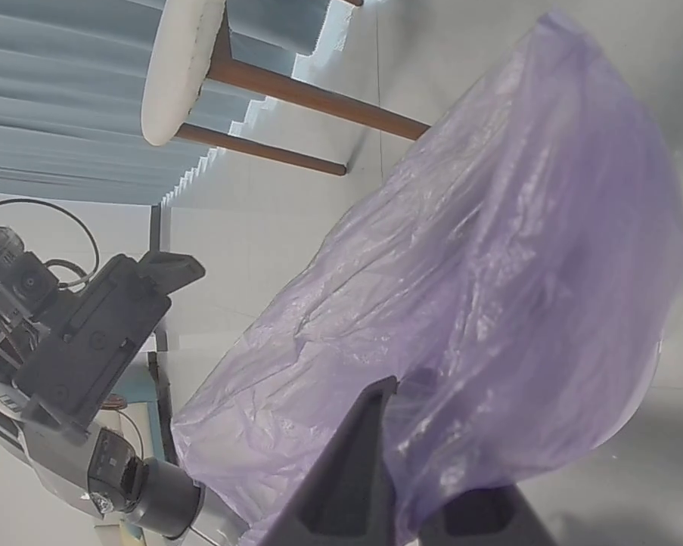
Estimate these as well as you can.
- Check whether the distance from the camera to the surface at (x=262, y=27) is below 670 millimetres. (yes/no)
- No
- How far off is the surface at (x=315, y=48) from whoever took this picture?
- 953 millimetres
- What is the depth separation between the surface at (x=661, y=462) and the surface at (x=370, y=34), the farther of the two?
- 427 millimetres
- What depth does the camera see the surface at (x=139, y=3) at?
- 703 millimetres
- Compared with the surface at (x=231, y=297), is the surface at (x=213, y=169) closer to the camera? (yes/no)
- No
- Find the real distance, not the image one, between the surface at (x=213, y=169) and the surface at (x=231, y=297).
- 683 millimetres
